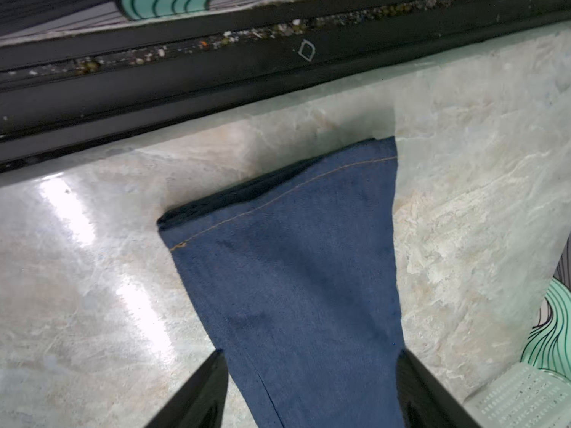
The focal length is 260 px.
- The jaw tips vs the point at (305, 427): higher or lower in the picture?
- higher
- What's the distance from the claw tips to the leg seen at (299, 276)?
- 10.5 centimetres
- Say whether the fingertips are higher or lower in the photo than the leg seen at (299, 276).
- lower
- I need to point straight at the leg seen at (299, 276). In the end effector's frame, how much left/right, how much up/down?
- left 1.0 centimetres, then down 4.4 centimetres
